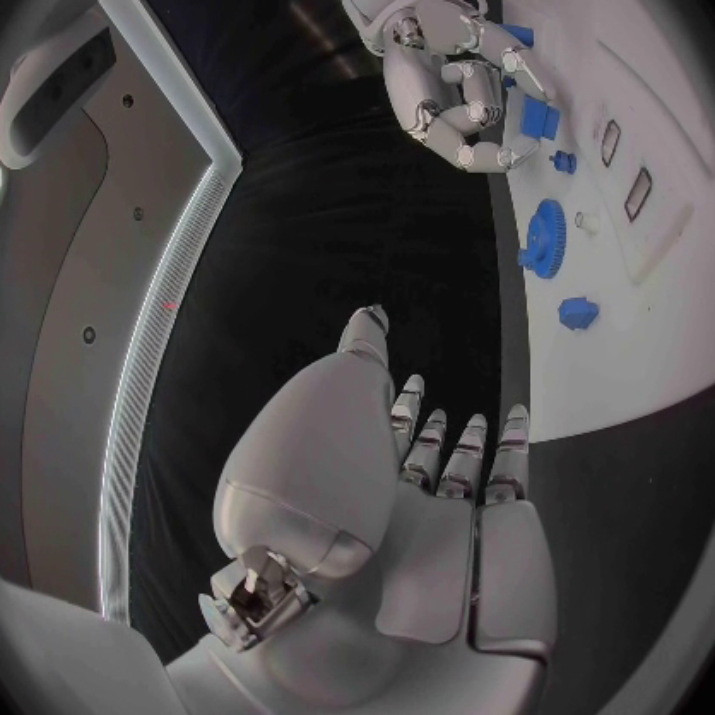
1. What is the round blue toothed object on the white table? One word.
Gear
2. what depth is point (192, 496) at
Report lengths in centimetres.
around 70.0 cm
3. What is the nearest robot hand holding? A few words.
Nothing visible
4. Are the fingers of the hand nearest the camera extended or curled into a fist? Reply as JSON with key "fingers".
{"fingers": "extended"}
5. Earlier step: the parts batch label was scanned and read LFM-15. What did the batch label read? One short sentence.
The batch label read LFM-15.
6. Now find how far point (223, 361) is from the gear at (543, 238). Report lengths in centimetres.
around 97.5 cm
